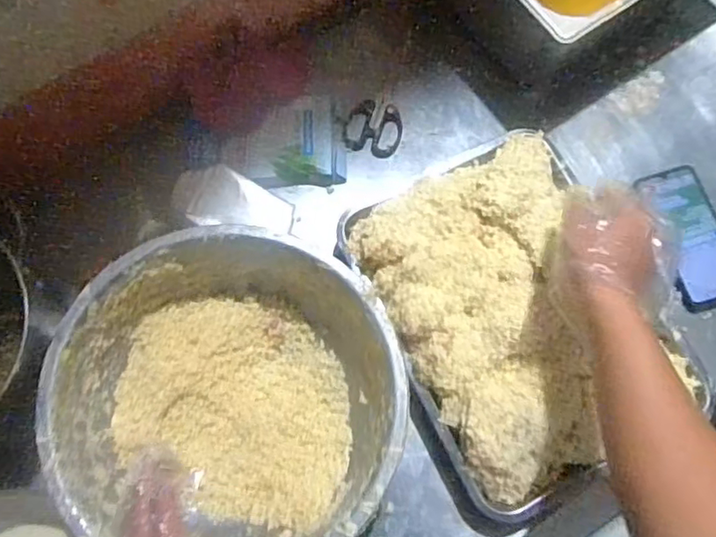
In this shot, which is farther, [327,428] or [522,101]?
[522,101]

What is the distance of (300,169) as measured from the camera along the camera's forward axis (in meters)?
0.73

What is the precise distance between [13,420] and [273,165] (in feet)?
1.35

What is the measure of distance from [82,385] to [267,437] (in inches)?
7.75

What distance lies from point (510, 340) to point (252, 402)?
28.5 cm

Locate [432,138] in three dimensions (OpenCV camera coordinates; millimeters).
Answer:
(93, -163, 773)

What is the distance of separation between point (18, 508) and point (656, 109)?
0.89 m

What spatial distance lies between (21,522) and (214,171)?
44.5 centimetres

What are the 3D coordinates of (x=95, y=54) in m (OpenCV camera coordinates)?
(-0.276, -0.223, 0.624)

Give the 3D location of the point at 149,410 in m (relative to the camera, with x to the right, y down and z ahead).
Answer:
(-0.226, 0.154, 0.619)

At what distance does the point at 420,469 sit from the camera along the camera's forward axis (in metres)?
0.64

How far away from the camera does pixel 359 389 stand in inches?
25.13

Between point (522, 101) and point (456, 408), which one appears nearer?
point (456, 408)

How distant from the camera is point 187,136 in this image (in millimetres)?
735

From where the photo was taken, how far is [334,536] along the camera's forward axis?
0.50 m

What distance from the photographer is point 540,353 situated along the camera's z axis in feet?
1.99

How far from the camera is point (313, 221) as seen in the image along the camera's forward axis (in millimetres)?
743

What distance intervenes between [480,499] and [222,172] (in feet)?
1.53

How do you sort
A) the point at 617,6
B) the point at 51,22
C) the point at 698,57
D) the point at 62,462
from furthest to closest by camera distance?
the point at 698,57, the point at 617,6, the point at 51,22, the point at 62,462

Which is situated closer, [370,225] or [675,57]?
[370,225]

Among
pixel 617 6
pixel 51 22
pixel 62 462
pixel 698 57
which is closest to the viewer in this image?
pixel 62 462

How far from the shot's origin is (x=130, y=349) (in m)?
0.63

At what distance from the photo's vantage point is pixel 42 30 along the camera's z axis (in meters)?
0.57
